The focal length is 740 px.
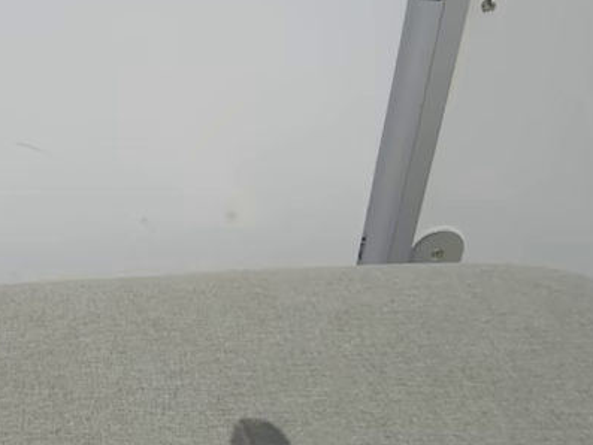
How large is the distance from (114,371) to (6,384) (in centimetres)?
5.1

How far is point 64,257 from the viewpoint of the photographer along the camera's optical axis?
1.862ft

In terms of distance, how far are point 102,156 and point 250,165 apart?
112mm

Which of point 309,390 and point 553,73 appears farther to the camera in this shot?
point 553,73

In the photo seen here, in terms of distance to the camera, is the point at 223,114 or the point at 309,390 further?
the point at 223,114

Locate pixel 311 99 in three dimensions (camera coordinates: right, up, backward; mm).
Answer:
(8, 88, -577)

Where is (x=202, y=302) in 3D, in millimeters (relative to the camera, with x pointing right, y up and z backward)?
(-48, -42, -399)

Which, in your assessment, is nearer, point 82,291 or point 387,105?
point 82,291

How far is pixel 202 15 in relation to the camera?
0.53 m

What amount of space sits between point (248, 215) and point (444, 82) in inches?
6.91

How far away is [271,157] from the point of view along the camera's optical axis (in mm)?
588

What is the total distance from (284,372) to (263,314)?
0.162 feet

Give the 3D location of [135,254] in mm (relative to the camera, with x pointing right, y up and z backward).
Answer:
(-124, -24, -586)

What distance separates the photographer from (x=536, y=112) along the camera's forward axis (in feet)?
2.23

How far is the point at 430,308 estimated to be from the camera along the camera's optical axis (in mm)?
422

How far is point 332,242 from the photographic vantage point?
0.64 metres

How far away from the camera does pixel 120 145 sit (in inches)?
21.42

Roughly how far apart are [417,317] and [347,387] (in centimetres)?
8.0

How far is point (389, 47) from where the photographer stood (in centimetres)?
58.0

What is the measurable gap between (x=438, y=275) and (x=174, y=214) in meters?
0.21

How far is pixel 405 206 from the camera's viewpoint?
67.0 cm
